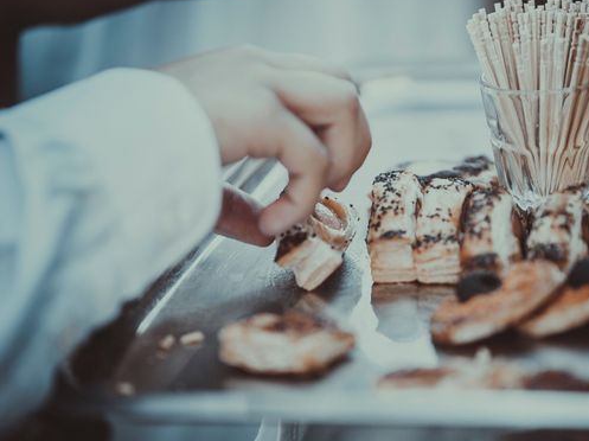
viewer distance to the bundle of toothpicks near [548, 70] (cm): 54.2
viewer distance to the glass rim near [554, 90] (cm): 54.5
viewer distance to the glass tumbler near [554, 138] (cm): 55.8
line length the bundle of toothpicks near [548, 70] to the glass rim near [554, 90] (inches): 0.3
